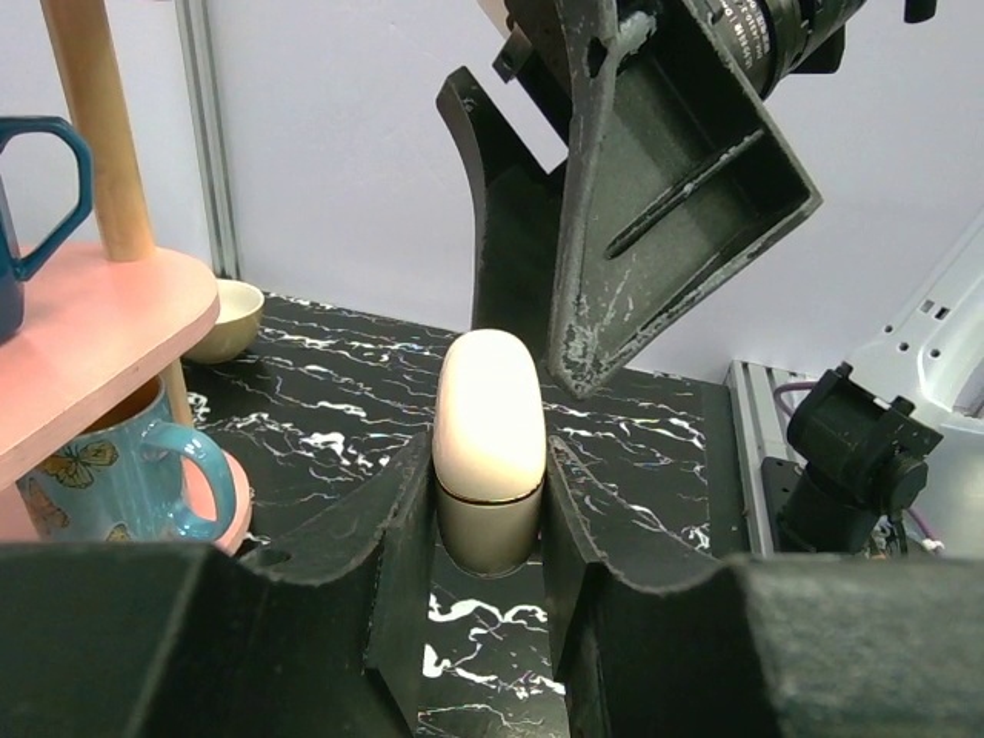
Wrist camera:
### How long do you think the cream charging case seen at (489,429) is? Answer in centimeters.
5 centimeters

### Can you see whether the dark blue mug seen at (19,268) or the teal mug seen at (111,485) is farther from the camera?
The teal mug

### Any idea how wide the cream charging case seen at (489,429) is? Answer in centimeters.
2 centimeters

